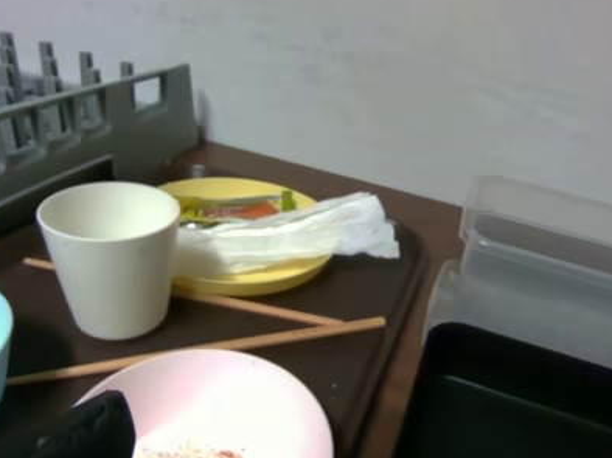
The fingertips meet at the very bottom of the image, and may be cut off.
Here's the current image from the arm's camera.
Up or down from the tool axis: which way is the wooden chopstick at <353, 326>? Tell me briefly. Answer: Shift down.
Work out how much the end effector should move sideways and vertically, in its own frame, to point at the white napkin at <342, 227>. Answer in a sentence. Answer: Move the gripper 1.2 inches to the left and 3.7 inches down.
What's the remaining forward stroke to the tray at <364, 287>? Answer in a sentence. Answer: Looking down the gripper's axis, the fingertips are behind the tray at <364, 287> by 12.0 inches.
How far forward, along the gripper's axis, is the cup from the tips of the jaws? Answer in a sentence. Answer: The fingertips would draw level with the cup after a forward move of 9.2 inches.
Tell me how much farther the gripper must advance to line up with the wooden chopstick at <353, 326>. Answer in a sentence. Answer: Along where the gripper points, the separation between its tips and the wooden chopstick at <353, 326> is 9.7 inches.
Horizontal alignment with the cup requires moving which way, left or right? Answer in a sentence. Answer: Relative to my fingers, the cup is on my left.
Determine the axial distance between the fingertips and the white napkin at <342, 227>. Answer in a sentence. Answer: The white napkin lies ahead of the gripper tips, along the gripper axis, by 13.6 inches.
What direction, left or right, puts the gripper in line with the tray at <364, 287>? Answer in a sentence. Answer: With the gripper as reference, the tray at <364, 287> sits to the left.
